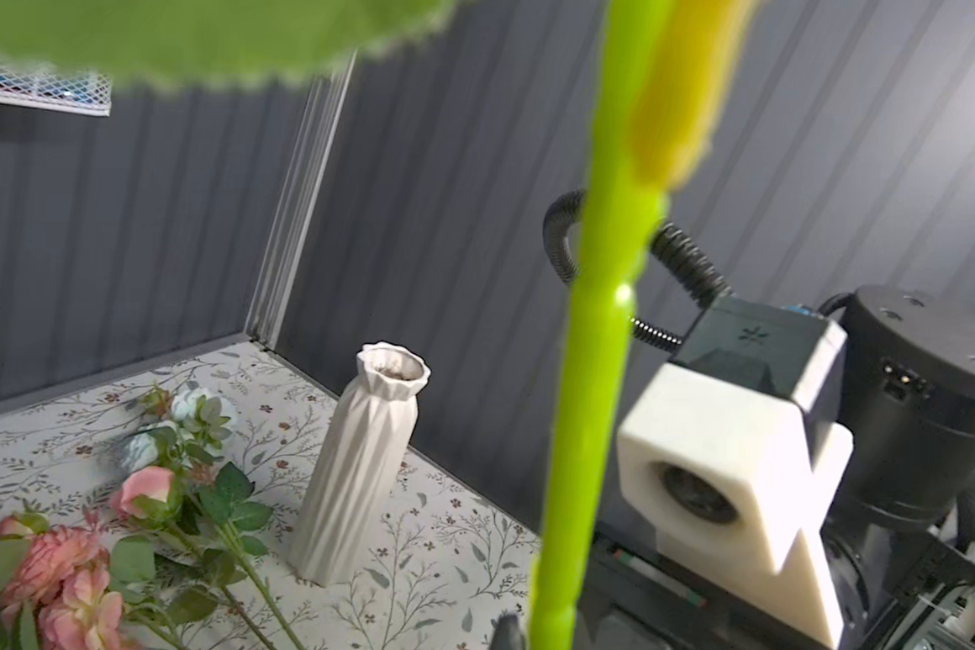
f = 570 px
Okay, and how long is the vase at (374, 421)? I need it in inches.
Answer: The span of the vase at (374, 421) along its longest direction is 9.7 inches.
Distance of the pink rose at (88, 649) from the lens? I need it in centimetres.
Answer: Measured from the camera, the pink rose at (88, 649) is 41.4 centimetres away.
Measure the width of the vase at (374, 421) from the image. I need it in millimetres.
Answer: The estimated width of the vase at (374, 421) is 76 millimetres.
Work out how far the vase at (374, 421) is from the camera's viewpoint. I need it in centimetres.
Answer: The vase at (374, 421) has a depth from the camera of 53.6 centimetres.
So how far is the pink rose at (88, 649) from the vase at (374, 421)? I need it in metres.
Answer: The distance from the pink rose at (88, 649) to the vase at (374, 421) is 0.254 metres.
